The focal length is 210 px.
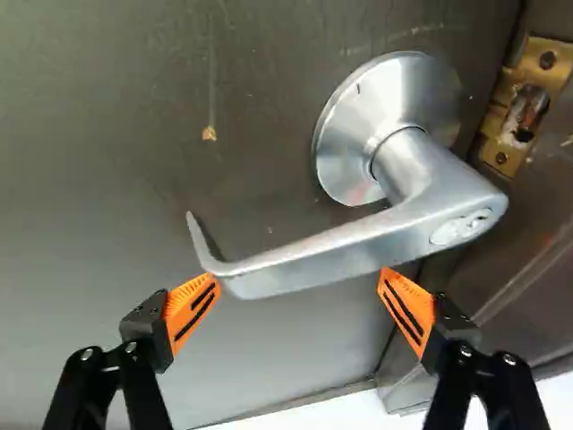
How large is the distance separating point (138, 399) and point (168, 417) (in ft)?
0.051

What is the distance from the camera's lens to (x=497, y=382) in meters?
0.096

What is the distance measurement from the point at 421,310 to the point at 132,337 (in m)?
0.158

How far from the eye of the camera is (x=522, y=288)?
5.31 inches

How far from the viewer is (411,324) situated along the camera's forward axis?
0.441 feet

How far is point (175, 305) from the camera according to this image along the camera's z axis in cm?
13.1

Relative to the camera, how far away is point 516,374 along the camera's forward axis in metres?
0.091

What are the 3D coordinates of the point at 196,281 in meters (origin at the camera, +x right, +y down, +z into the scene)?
(-0.069, 0.040, 0.151)

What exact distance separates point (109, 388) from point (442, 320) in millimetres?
177

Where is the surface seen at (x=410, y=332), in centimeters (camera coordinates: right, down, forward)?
(7.4, 6.9, 13.6)

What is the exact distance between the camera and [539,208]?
0.112m

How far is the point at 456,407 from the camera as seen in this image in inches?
3.18

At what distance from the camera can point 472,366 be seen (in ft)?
0.320

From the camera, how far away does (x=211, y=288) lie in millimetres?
157

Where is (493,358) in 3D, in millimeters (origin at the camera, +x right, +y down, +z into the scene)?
(99, 66, 103)

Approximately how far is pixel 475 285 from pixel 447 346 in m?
0.094

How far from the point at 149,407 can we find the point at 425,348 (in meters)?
0.135
